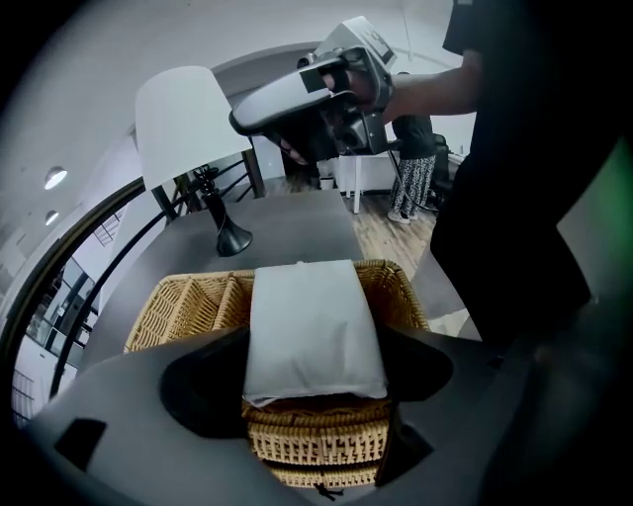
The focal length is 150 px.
Question: Compute the depth of the woven wicker container at 189,296 in camera coordinates.
Answer: I'd estimate 14.3 centimeters.

Question: The spot at pixel 313,243 further away than the spot at pixel 360,196?
Answer: no

Question: Which of the spot at pixel 202,317 and the spot at pixel 408,232 is the camera farther from?
Answer: The spot at pixel 408,232 is deeper.

Question: What is the distance between the camera and the spot at pixel 222,189?
Answer: Depth: 371.0 centimeters.

Question: Nearer to camera: the spot at pixel 202,230, or the spot at pixel 367,217?
Answer: It looks like the spot at pixel 202,230 is nearer.

